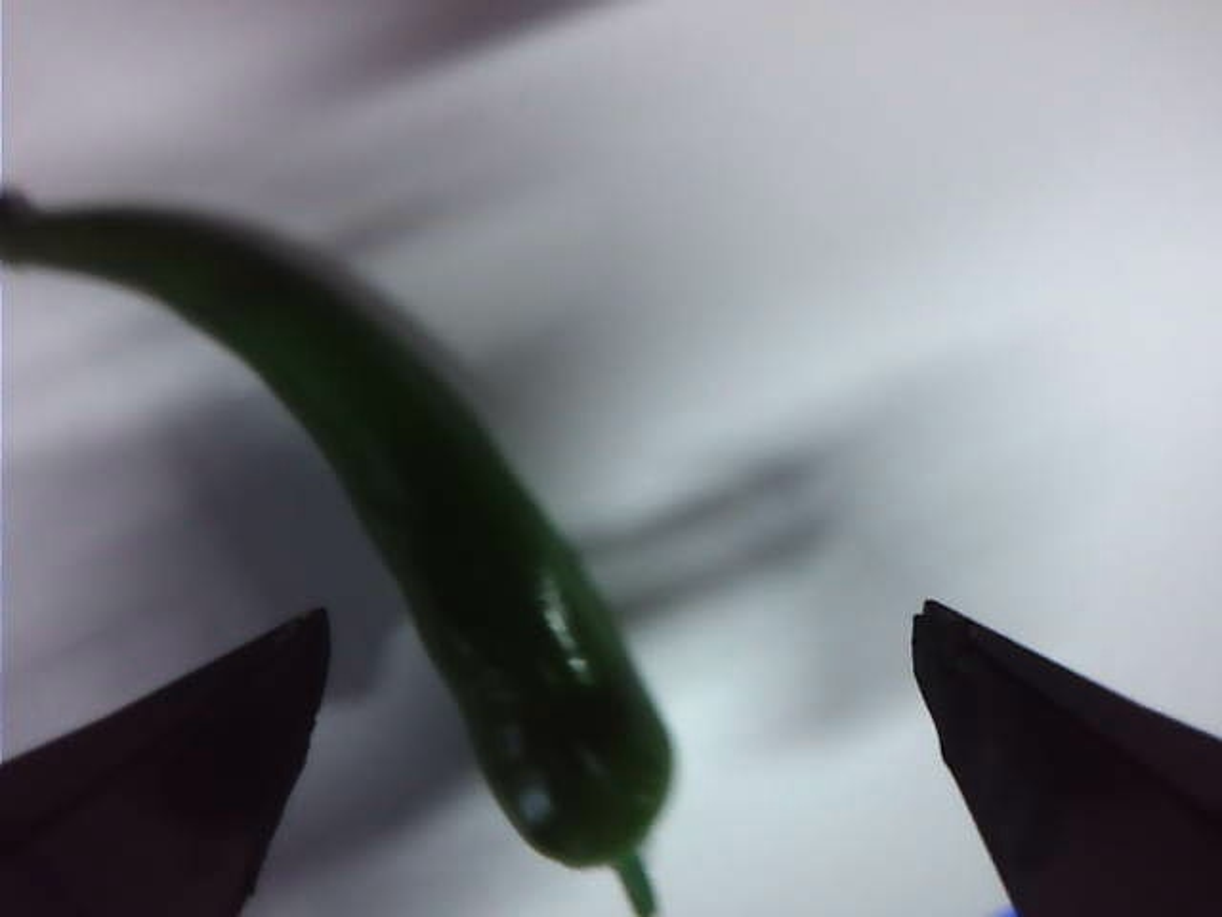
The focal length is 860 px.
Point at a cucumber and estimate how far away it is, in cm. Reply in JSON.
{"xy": [480, 595], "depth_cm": 15.2}
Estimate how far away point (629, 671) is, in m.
0.16
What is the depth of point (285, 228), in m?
0.17
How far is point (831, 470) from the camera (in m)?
0.18
